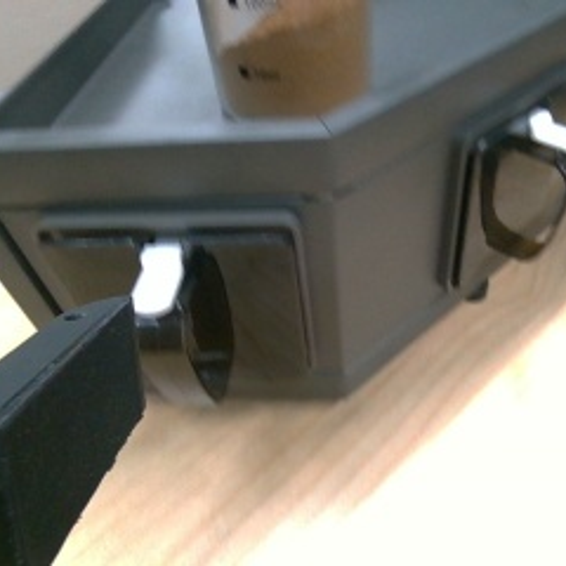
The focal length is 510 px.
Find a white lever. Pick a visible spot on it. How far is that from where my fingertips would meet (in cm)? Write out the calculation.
Where the fingertips would meet: at (367, 317), depth ~ 11.4 cm
White lever: at (159, 277), depth ~ 11.9 cm
Ahead = object depth - fingertip depth = 11.9 - 11.4 = 0.5 cm
Right of the fingertips ~ -4.8 cm
Down from the fingertips ~ -0.9 cm
Distance = sqrt(ahead**2 + right**2 + down**2) = sqrt(0.5**2 + (-4.8)**2 + (-0.9)**2) = 4.9 cm
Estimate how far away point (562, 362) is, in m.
0.194
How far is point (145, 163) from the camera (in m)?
0.117
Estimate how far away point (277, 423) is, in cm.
18.4
